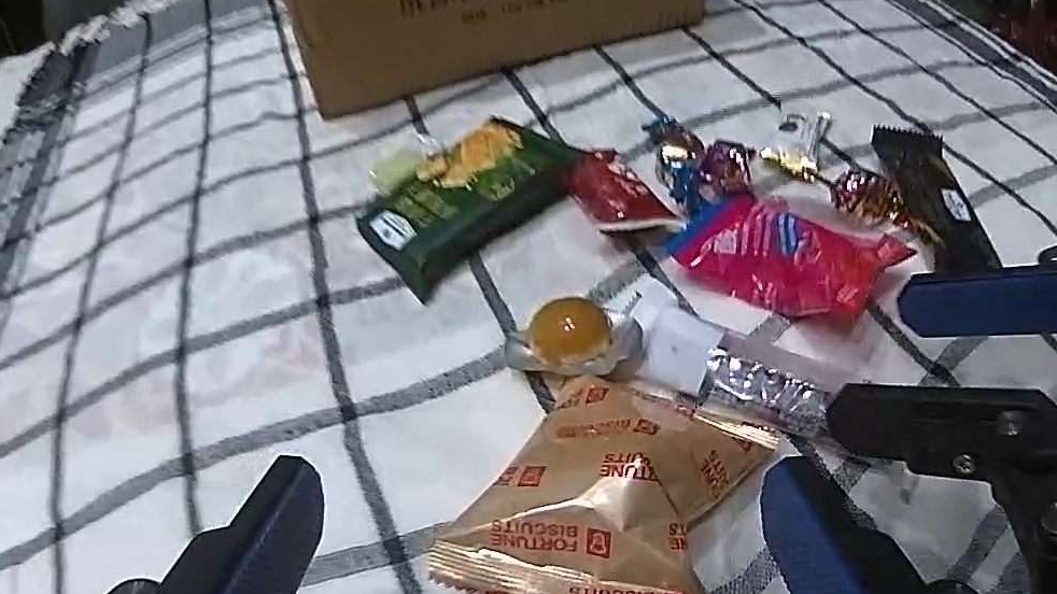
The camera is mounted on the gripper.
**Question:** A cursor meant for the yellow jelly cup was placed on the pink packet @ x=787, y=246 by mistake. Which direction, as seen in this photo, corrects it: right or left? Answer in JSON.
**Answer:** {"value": "left"}

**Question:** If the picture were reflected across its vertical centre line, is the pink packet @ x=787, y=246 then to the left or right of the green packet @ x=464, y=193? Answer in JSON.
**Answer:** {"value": "left"}

